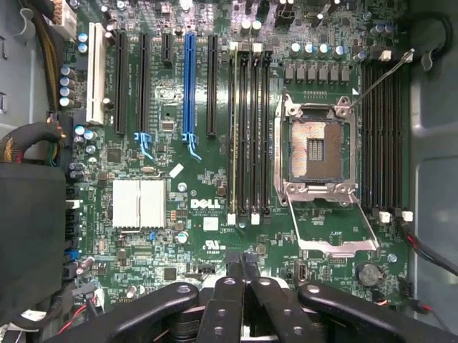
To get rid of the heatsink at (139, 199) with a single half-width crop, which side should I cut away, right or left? Left.
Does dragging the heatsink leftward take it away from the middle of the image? Yes.
